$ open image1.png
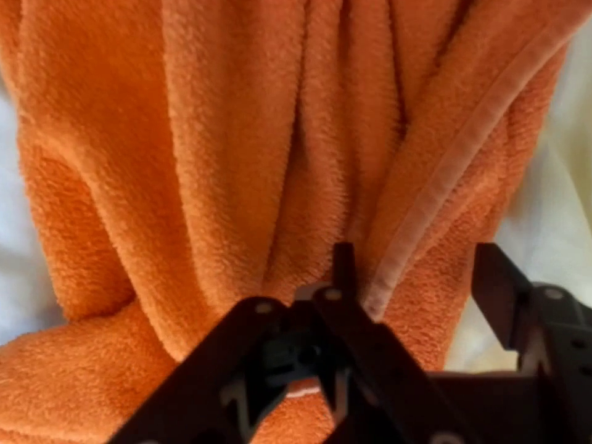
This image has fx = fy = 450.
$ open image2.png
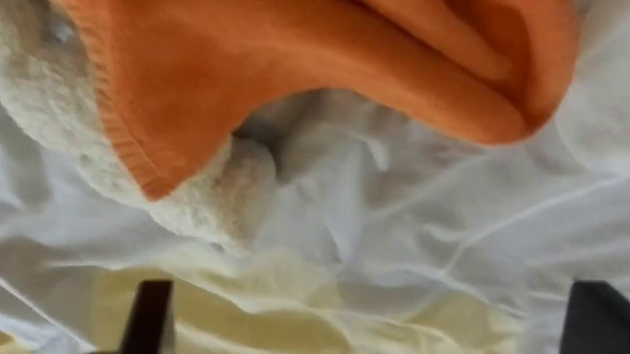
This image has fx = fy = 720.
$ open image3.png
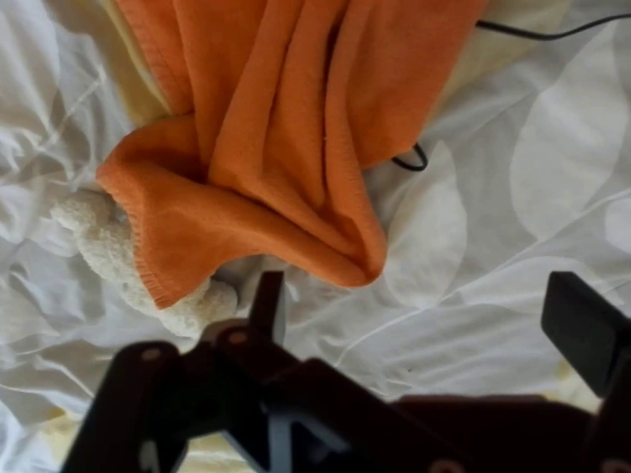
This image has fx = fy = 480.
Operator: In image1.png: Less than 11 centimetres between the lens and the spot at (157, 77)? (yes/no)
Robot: No.
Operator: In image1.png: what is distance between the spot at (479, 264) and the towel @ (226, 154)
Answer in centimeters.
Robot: 9.6 centimetres.
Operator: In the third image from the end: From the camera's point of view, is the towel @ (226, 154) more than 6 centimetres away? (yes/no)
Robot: Yes.
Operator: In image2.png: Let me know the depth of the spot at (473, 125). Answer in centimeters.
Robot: 36.9 centimetres.
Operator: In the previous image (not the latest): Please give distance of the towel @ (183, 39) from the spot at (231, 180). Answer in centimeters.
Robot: 10.4 centimetres.
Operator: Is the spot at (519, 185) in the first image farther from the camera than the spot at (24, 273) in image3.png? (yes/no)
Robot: No.
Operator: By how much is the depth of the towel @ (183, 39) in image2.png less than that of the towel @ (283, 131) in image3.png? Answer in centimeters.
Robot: 8.5 centimetres.
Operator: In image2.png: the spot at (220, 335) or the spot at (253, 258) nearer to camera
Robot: The spot at (253, 258).
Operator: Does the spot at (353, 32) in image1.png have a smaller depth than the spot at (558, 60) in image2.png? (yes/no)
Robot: Yes.
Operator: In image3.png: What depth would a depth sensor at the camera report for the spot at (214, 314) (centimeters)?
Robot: 46.1 centimetres.
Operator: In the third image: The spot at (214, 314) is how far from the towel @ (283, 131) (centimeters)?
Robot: 19.4 centimetres.
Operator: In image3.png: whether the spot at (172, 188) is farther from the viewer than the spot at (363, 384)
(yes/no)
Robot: No.
